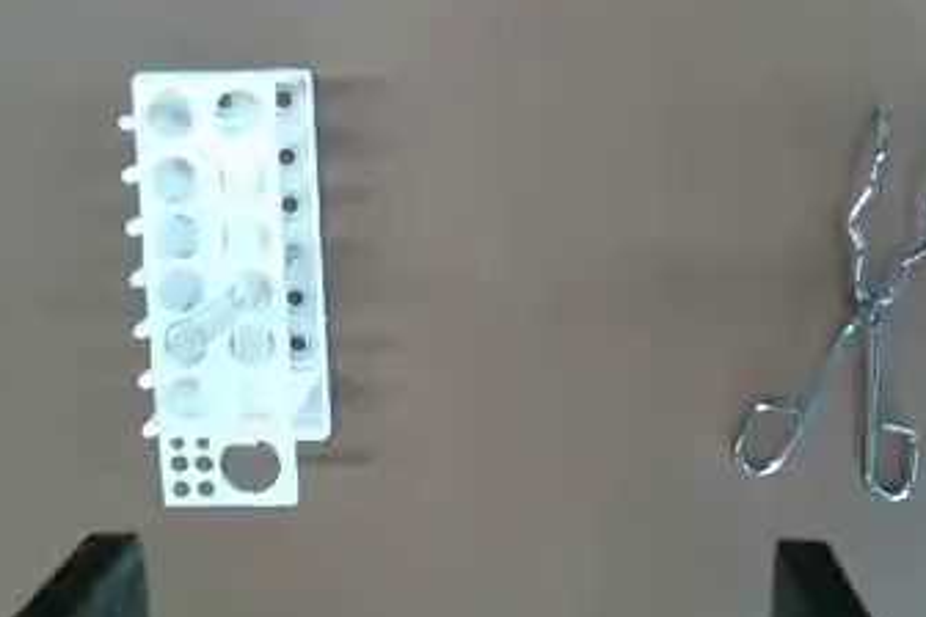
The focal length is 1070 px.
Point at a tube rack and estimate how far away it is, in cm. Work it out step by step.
Position in the image: (221, 290)
Edge pixels: (216, 73), (238, 505)
Apparent size = √((238 − 216)² + (505 − 73)²) = 433 px
True size ≈ 22.0 cm
Distance = focal length × true size ÷ apparent size = 1070 × 22.0 ÷ 433 = 54.4 cm
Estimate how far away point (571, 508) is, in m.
0.65
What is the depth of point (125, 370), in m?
0.64
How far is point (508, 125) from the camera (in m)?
0.61
